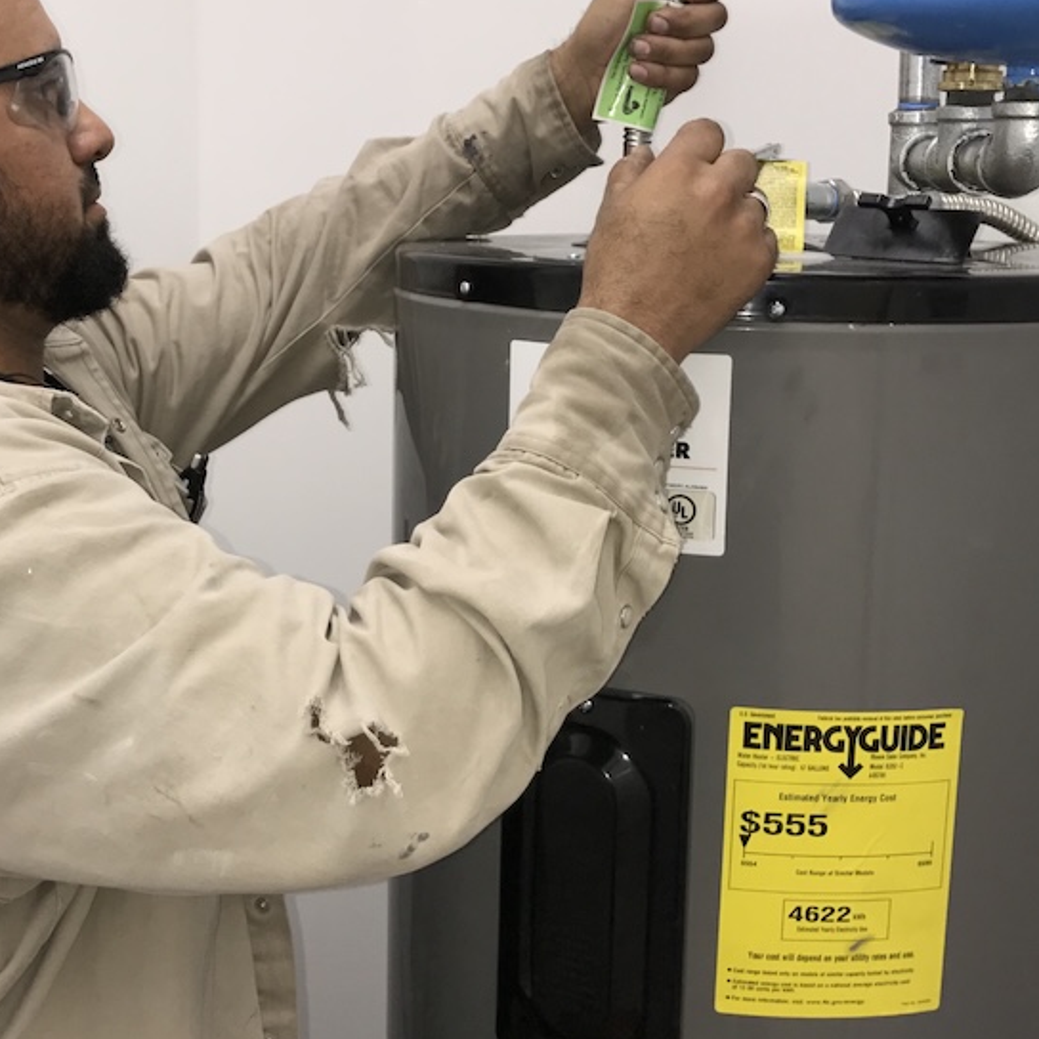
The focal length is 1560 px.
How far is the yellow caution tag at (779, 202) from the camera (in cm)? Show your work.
Edges: (783, 160), (779, 255)
Actual size: about 5.3 cm
Apparent size = sqrt((783 - 779)^2 + (255 - 160)^2) = 95 px
Distance from the camera = focal length * actual size / apparent size = 1560 * 5.3 / 95 = 87.0 cm
